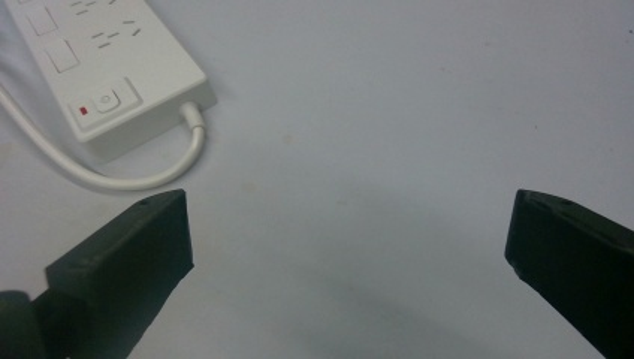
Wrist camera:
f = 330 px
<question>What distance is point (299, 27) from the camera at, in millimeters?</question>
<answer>272 mm</answer>
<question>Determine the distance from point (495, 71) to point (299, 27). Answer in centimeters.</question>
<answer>16.1 cm</answer>
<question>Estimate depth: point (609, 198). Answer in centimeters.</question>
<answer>20.2 cm</answer>
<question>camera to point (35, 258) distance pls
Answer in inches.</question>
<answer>7.0 in</answer>
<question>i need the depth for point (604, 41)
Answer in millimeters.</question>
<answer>270 mm</answer>
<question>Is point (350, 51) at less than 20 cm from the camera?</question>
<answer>no</answer>
